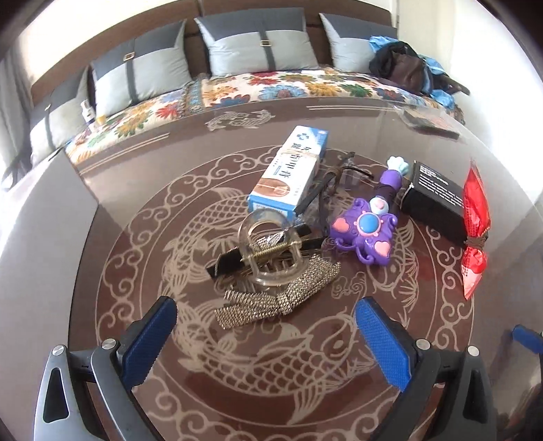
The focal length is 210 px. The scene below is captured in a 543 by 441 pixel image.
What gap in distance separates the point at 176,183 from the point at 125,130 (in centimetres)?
58.6

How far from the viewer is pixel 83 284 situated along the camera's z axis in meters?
0.148

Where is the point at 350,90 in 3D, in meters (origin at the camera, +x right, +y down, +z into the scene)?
(0.303, -0.503, 0.668)

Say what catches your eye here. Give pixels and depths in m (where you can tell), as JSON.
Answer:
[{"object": "table", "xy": [138, 239], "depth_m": 0.180}, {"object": "red packet", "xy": [474, 232]}, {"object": "black box", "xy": [433, 201], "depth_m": 0.154}]

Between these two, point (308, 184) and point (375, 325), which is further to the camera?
point (308, 184)

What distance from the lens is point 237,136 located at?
0.289 m

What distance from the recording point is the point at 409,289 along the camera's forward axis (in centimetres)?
13.8

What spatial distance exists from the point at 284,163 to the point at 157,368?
205 millimetres

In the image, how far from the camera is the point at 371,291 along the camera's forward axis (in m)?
0.140

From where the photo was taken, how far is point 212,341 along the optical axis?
4.84 inches

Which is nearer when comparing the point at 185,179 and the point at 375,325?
the point at 375,325

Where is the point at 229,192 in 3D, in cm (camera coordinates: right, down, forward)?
(-4.2, -2.9, 21.3)

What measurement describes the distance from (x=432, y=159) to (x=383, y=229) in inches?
8.83

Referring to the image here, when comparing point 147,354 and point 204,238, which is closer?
point 147,354

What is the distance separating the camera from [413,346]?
2.35 inches

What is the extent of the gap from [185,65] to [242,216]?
1067 mm

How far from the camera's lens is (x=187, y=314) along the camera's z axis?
0.135 metres

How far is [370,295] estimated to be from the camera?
13.8 centimetres
